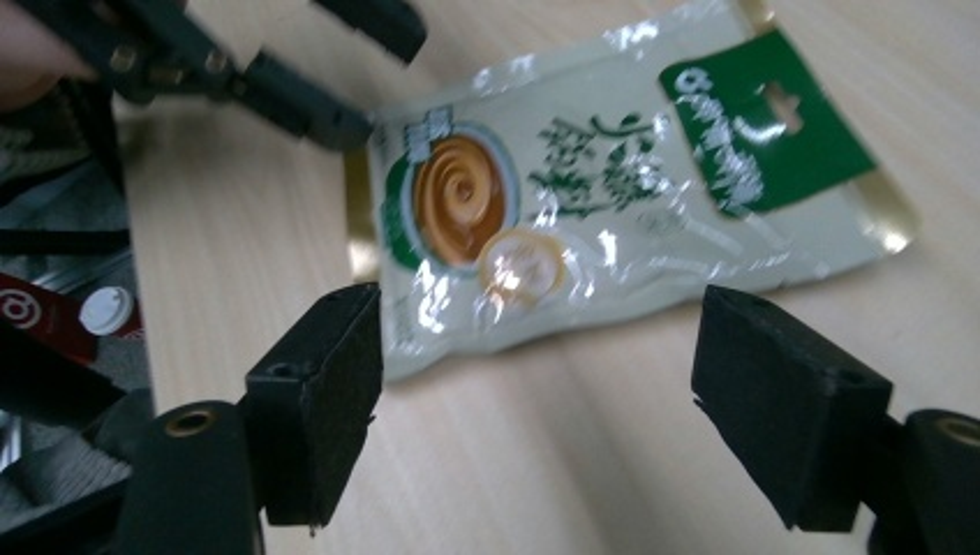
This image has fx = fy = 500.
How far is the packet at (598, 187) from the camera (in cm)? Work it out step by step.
Actual size: about 18.8 cm
Opposite edges: (355, 261), (837, 115)
Size in pixels = sqrt((837 - 355)^2 + (261 - 115)^2) = 504 px
Depth = focal length * actual size / size in pixels = 500 * 18.8 / 504 = 18.7 cm
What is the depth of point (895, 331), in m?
0.152
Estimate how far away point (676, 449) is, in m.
0.152
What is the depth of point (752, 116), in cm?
18.4
